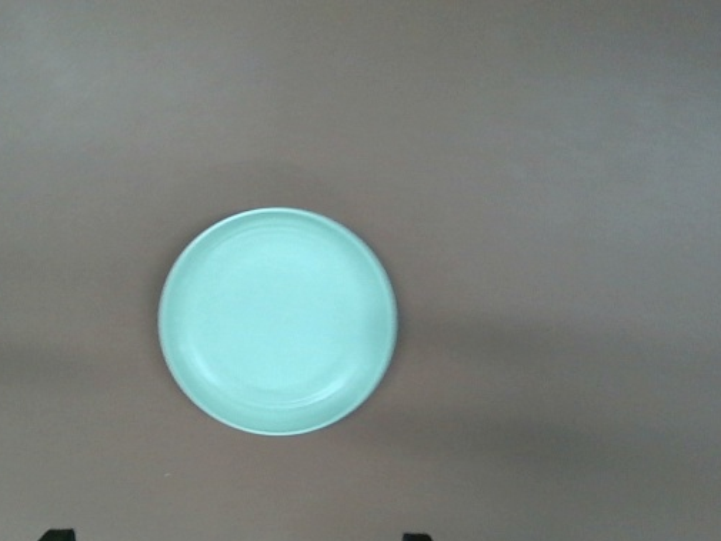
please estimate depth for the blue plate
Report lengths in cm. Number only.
48.5
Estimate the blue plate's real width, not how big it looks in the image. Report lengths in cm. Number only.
20.0
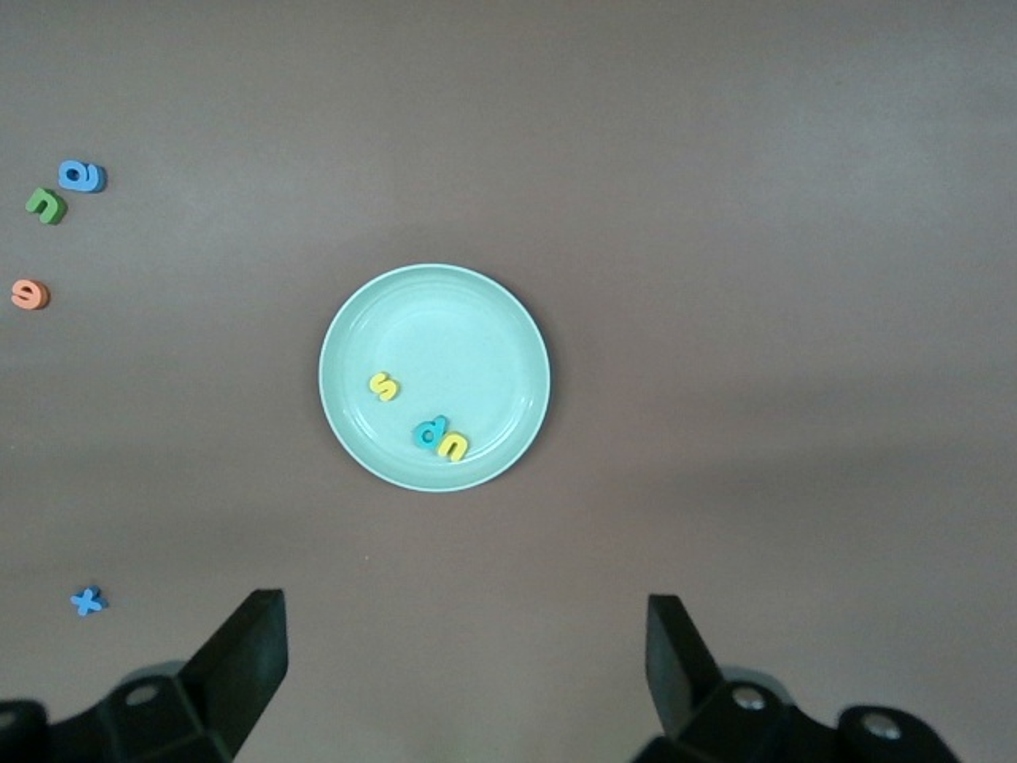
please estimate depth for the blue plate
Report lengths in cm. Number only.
53.9
